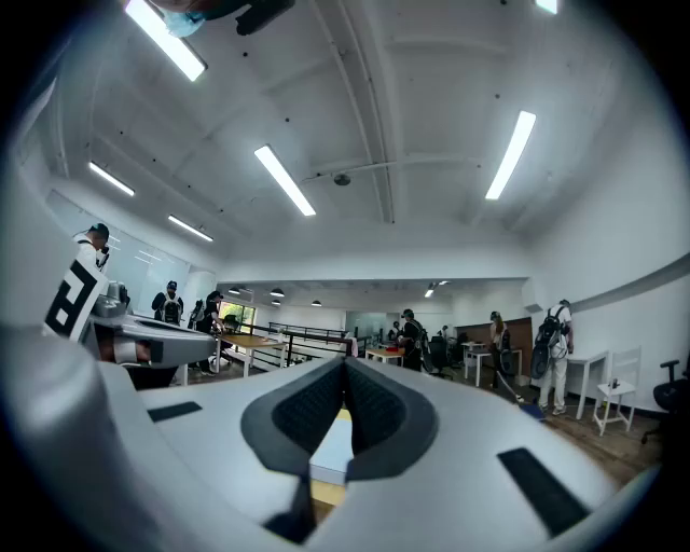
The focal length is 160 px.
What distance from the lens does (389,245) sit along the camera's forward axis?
3242mm

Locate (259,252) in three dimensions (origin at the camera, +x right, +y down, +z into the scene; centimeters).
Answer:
(-255.9, -70.3, 436.0)

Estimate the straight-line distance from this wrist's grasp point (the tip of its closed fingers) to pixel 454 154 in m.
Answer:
2.89

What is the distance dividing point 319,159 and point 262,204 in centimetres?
199.3

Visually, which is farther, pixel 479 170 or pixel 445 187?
pixel 445 187

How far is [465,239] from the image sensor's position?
2.79 m

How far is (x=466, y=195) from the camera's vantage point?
7.906ft

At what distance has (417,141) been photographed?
1.74 m

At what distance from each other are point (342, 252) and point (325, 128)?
232.6cm

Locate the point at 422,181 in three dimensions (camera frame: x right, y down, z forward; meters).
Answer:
(1.277, -1.628, 2.393)

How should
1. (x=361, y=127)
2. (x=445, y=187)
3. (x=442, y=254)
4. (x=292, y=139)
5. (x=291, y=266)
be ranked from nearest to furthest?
1. (x=361, y=127)
2. (x=292, y=139)
3. (x=445, y=187)
4. (x=442, y=254)
5. (x=291, y=266)

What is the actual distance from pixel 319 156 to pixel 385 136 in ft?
3.63

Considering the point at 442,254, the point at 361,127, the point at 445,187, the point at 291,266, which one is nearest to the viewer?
the point at 361,127

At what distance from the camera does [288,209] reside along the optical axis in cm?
361.7

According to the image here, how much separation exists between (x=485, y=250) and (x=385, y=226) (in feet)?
6.96

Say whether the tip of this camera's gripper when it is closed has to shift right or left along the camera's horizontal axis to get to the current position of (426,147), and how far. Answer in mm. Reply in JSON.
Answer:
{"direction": "right", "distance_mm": 1113}

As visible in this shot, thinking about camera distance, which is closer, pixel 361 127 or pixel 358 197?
pixel 361 127

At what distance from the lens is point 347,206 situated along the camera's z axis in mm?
3317

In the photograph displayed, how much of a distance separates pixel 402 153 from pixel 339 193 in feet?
4.73

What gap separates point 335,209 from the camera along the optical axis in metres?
3.45

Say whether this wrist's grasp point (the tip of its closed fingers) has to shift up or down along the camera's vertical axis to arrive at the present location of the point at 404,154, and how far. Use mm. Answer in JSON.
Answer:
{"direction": "up", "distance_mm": 1841}

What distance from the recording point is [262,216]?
154.37 inches

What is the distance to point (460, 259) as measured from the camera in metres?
2.71

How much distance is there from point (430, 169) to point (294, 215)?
3118 millimetres

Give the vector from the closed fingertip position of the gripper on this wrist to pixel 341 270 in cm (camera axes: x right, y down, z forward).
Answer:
(-11.8, -19.6, 327.7)

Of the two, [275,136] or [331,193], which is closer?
[275,136]

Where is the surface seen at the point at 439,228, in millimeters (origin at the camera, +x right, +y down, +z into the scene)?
(1908, -1014, 3025)
